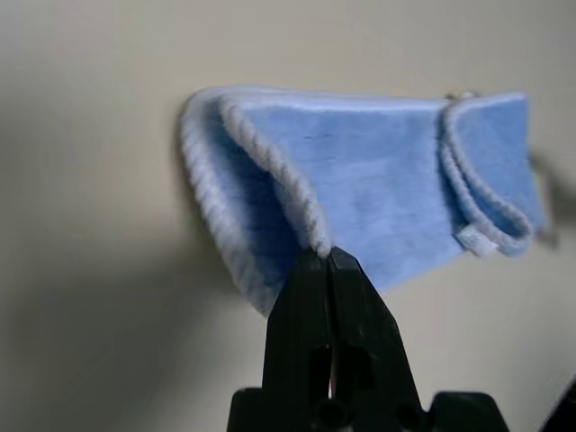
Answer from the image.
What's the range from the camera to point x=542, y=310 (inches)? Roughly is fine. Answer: 12 inches
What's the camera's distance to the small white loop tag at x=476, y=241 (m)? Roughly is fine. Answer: 0.23 metres
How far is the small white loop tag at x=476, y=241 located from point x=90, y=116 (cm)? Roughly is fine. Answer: 23 centimetres
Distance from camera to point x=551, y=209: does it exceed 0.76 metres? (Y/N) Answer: N
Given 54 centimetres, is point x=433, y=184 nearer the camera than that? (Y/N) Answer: Y
